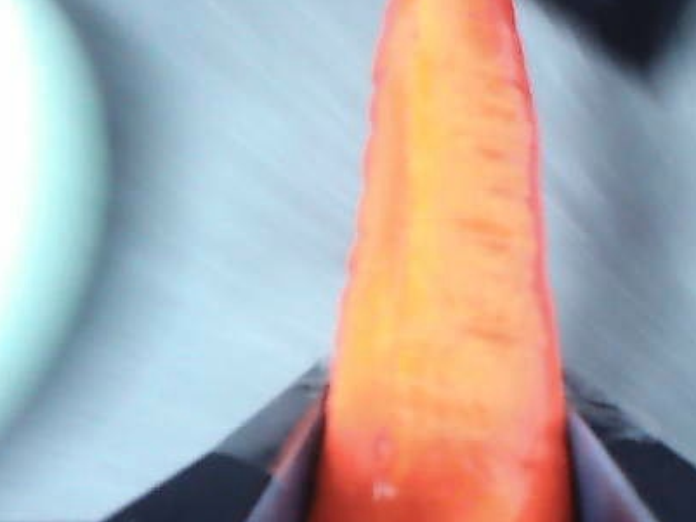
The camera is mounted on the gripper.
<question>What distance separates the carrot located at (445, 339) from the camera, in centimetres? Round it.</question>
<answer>~10 centimetres</answer>
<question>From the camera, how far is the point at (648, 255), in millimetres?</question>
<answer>~206 millimetres</answer>
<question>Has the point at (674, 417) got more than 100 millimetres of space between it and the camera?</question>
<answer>yes</answer>
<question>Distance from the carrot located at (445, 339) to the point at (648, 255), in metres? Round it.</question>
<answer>~0.13 metres</answer>
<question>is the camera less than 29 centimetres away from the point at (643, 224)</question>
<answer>yes</answer>
